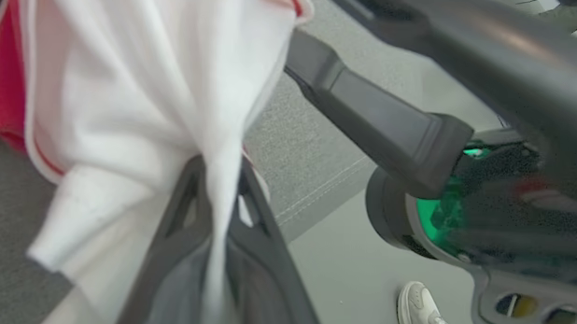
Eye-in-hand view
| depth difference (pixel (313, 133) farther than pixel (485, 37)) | 23.1 cm |
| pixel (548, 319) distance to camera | 11.8 cm |
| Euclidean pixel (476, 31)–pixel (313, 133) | 23.1 cm |
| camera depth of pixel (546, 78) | 8.4 cm |
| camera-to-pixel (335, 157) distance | 34.1 cm |
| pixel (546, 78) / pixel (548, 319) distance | 6.3 cm |
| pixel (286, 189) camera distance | 27.6 cm |
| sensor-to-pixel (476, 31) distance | 8.3 cm |
